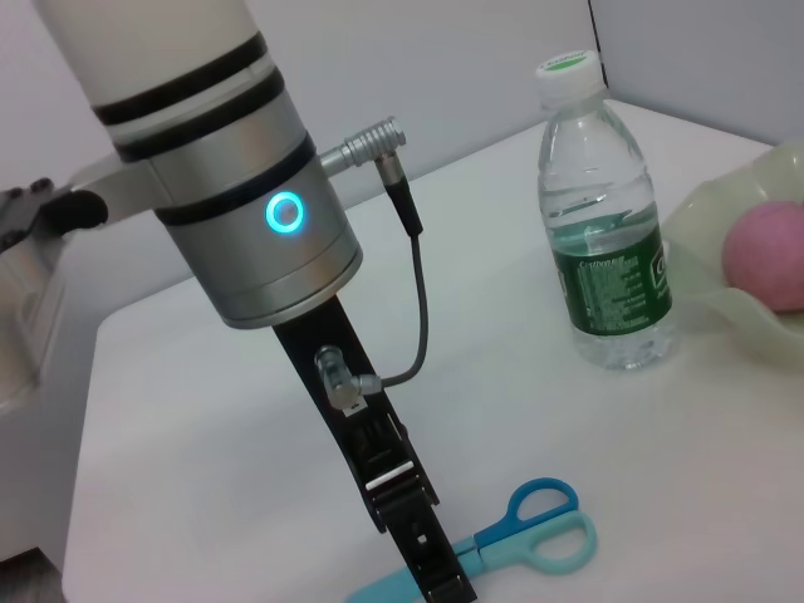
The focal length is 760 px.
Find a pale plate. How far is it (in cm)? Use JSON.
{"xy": [699, 239], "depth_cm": 46.3}
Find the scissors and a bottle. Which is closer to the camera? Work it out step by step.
Scissors: at (534, 539), depth ≈ 35.9 cm
Bottle: at (606, 214), depth ≈ 39.6 cm
Depths: 35.9 < 39.6
Closer: scissors
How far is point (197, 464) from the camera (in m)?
0.509
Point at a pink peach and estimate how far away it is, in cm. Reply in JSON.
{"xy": [766, 251], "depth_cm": 41.8}
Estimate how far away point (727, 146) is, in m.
0.650
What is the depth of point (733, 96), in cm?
65.6
